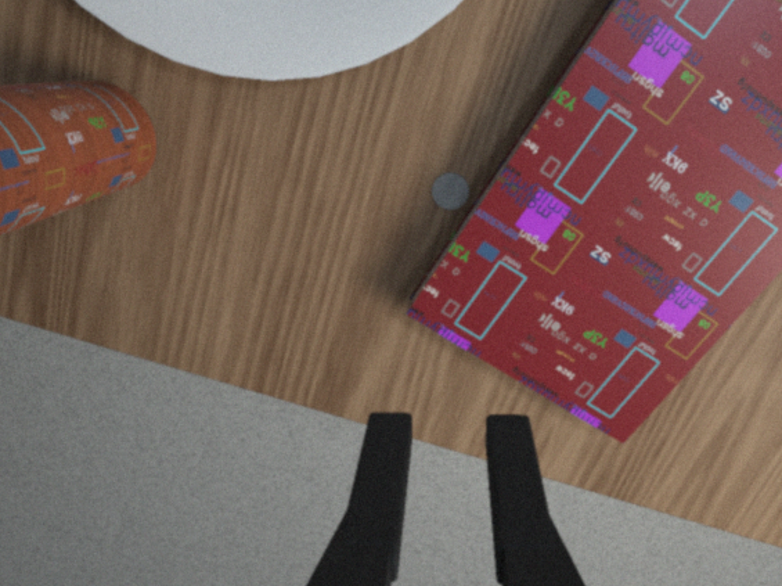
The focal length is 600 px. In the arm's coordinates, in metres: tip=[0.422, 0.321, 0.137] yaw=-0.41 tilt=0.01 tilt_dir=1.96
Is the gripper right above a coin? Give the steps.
Coin: at (450, 190)
Where the gripper would land: (454, 216)
Gap right in the image: about -0.002 m
Gap up in the image: about 0.014 m
Image right, in the arm's axes = (cos(yaw), sin(yaw)) = (cos(-0.41), sin(-0.41)) = (0.917, -0.399)
Image up, in the arm's axes = (-sin(yaw), cos(yaw)) = (0.399, 0.917)
Move = gap right * image right + gap up * image up = -0.002 * (0.917, -0.399) + 0.014 * (0.399, 0.917) = (0.004, 0.014) m
Goal = tip + move = (0.422, 0.321) + (0.004, 0.014) = (0.426, 0.335) m
Distance to move = sqrt(0.004^2 + 0.014^2) = 0.015 m
Lined up (within 0.02 m)? 0.015 < 0.02, so yes
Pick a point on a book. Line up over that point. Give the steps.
Book: at (653, 193)
Where the gripper would land: (454, 216)
Gap right in the image: about 0.095 m
Gap up in the image: about 0.017 m
Image right, in the arm's axes = (cos(yaw), sin(yaw)) = (cos(-0.41), sin(-0.41)) = (0.917, -0.399)
Image up, in the arm's axes = (-sin(yaw), cos(yaw)) = (0.399, 0.917)
Move = gap right * image right + gap up * image up = 0.095 * (0.917, -0.399) + 0.017 * (0.399, 0.917) = (0.094, -0.022) m
Goal = tip + move = (0.422, 0.321) + (0.094, -0.022) = (0.516, 0.299) m
Distance to move = sqrt(0.094^2 + (-0.022)^2) = 0.097 m
Lined up before the move (within 0.02 m)? 0.097 >= 0.02, so no
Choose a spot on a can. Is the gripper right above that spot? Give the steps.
Can: at (64, 147)
Where the gripper would land: (454, 216)
Gap right in the image: about -0.150 m
Gap up in the image: about 0.045 m
Image right, in the arm's axes = (cos(yaw), sin(yaw)) = (cos(-0.41), sin(-0.41)) = (0.917, -0.399)
Image up, in the arm's axes = (-sin(yaw), cos(yaw)) = (0.399, 0.917)
Move = gap right * image right + gap up * image up = -0.150 * (0.917, -0.399) + 0.045 * (0.399, 0.917) = (-0.120, 0.101) m
Goal = tip + move = (0.422, 0.321) + (-0.120, 0.101) = (0.302, 0.422) m
Distance to move = sqrt((-0.120)^2 + 0.101^2) = 0.157 m
Lined up (within 0.02 m)? 0.157 >= 0.02, so no
